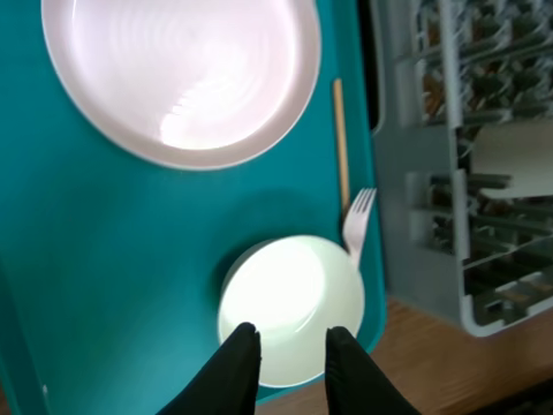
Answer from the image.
camera-frame move from the bowl seen at (x=189, y=73) to the fork seen at (x=357, y=214): 5.2 in to the right, 4.1 in down and 2.2 in forward
Compared with the jaws, the teal tray seen at (x=101, y=236) is further to the left in the image.
Direction to move the gripper sideways, toward the wooden stick seen at (x=336, y=82): right.
the on-screen vertical direction for getting the wooden stick seen at (x=336, y=82) to the fork seen at (x=357, y=214) is down
Along the image's vertical axis, the teal tray seen at (x=101, y=236) is displaced from the bowl seen at (x=189, y=73) in this direction: down.
